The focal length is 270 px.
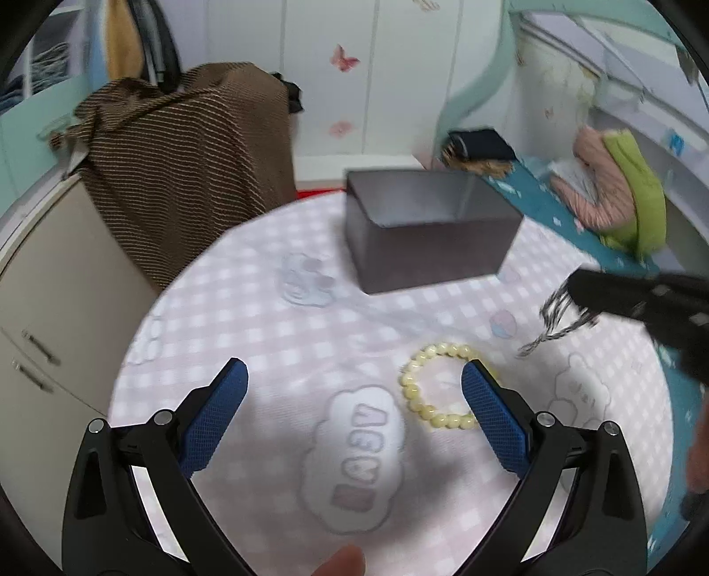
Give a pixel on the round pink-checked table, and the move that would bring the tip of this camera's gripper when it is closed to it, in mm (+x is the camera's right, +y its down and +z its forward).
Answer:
(274,336), offset (-58, 2, 58)

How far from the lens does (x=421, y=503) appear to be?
0.115m

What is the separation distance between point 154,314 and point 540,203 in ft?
4.424

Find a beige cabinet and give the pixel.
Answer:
(49, 283)

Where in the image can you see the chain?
(555,319)

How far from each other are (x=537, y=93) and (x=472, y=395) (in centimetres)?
175.3

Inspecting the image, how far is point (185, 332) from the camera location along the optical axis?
0.605ft

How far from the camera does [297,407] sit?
155 millimetres

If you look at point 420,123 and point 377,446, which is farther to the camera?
point 420,123

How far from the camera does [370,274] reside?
20.2 cm

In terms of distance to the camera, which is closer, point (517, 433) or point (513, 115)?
point (517, 433)

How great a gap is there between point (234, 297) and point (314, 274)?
0.072 meters

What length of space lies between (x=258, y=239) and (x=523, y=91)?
1.623 meters

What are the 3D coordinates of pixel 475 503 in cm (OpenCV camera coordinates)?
(7.2, 13.0, 11.1)

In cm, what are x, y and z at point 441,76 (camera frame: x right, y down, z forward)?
(41.3, -100.3, 97.3)

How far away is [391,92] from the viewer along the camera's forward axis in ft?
3.402

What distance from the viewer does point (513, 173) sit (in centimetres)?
117.0

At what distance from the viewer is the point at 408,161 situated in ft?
4.016

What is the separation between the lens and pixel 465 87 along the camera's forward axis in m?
1.008

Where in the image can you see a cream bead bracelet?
[436,384]

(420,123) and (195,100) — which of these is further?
(420,123)
